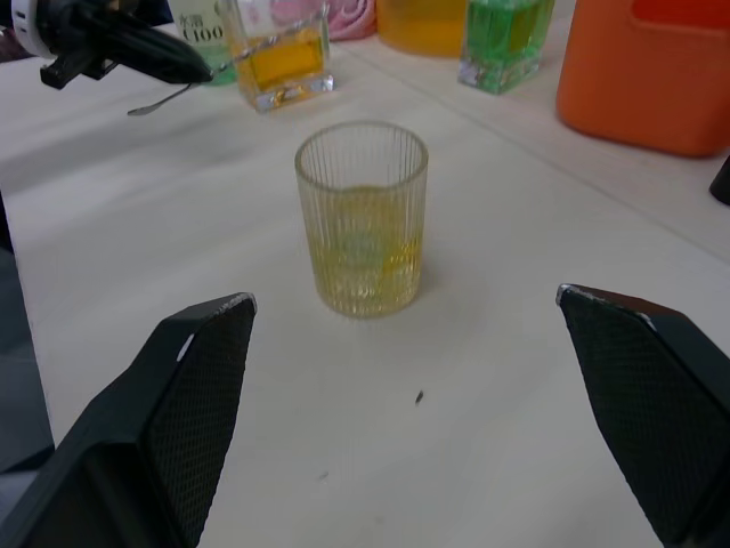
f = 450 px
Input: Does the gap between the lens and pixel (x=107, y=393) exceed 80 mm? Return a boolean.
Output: false
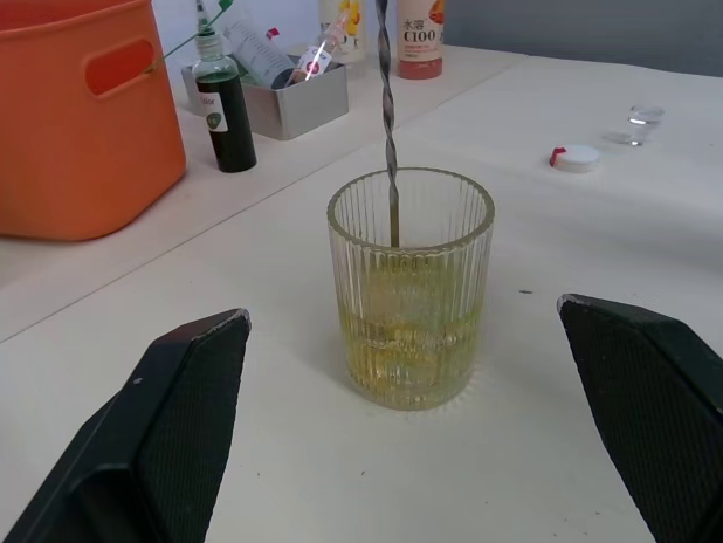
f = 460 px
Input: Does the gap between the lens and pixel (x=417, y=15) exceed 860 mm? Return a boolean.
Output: false
